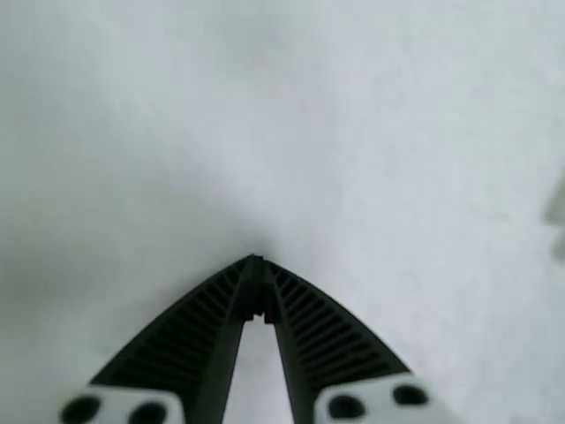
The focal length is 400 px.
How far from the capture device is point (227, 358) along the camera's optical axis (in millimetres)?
105

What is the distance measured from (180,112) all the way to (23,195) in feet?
0.23

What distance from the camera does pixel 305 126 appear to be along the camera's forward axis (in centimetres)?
15.4

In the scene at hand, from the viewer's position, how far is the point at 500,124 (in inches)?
6.20

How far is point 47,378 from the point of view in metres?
0.17

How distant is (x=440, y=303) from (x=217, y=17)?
0.474ft

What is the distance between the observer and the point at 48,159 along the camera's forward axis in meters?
0.15

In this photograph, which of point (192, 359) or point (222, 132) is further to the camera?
point (222, 132)

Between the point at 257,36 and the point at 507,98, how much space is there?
99 millimetres

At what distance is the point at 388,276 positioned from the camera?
0.17m

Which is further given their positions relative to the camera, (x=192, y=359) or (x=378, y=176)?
(x=378, y=176)

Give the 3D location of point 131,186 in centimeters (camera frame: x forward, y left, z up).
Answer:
(15.6, 5.9, 1.0)

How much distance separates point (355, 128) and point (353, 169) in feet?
0.05

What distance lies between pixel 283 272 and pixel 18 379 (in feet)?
0.43

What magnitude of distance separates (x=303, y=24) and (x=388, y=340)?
13.2cm

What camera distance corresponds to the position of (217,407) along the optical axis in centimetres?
9.4

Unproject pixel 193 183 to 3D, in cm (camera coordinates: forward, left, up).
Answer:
(15.7, 3.5, 1.1)

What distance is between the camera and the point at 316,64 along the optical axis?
5.88 inches

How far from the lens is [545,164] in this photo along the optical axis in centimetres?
16.2

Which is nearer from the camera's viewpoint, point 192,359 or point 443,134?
point 192,359

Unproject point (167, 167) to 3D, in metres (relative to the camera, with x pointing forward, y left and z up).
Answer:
(0.155, 0.045, 0.017)
